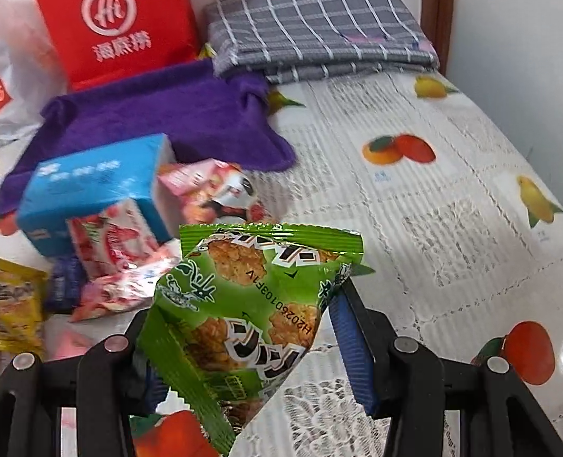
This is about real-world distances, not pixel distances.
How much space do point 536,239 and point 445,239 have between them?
0.096 m

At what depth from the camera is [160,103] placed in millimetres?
420

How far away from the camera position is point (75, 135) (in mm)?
400

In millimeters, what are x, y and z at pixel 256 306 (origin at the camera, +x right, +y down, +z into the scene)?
(-7, 22, 88)

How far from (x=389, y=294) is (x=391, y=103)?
267mm

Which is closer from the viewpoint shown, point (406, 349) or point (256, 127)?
point (406, 349)

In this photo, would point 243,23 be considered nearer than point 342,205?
No

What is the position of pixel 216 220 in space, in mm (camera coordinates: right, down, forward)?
(-46, -6, 227)

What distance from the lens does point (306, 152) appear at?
1.080ft

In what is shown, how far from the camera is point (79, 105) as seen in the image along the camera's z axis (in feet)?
1.415

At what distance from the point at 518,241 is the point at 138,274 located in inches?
12.20

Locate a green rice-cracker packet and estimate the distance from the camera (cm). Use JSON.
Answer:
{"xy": [250, 305], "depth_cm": 8.8}

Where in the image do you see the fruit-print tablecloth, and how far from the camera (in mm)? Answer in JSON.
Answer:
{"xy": [466, 210], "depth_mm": 262}

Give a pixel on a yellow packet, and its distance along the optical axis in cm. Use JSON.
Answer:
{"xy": [18, 305], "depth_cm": 19.7}

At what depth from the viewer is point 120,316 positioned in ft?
0.742

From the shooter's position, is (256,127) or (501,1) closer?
(256,127)

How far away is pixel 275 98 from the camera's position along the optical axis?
39.4 cm

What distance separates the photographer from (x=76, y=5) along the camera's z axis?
31.7 cm

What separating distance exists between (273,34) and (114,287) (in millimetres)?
392

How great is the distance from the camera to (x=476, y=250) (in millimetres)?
236
